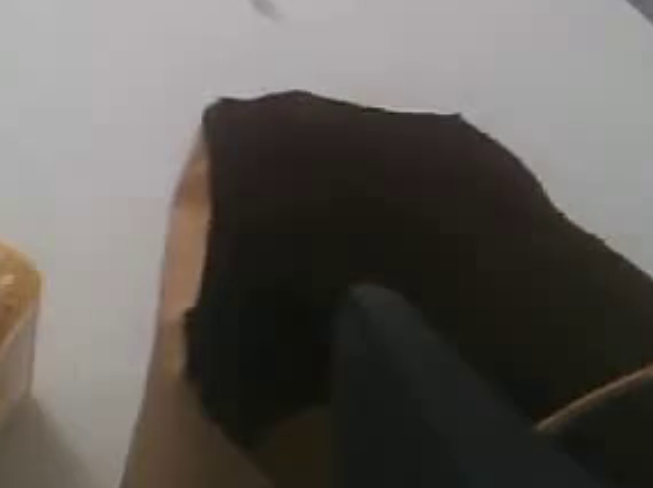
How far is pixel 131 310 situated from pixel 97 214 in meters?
0.056

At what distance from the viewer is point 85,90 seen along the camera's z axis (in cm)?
61.7

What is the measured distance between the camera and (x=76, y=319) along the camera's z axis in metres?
0.555

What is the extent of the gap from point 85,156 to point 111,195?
0.027 meters

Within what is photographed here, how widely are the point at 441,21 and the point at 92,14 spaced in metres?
0.213

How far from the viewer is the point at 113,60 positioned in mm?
631

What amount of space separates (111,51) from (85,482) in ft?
0.797

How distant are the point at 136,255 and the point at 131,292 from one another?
0.020 meters

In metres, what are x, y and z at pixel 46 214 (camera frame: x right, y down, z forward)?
(-0.144, -0.014, 0.578)

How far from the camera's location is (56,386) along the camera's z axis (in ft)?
1.764

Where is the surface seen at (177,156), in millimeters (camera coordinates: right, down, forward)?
(-80, -46, 612)

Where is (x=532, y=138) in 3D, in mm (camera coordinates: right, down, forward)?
(116, -61, 667)

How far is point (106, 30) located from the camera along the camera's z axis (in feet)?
2.098

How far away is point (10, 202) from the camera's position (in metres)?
0.576

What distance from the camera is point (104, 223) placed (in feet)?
1.911

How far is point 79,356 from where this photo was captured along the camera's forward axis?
54.7cm

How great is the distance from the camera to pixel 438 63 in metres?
0.680

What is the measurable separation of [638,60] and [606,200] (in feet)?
0.358
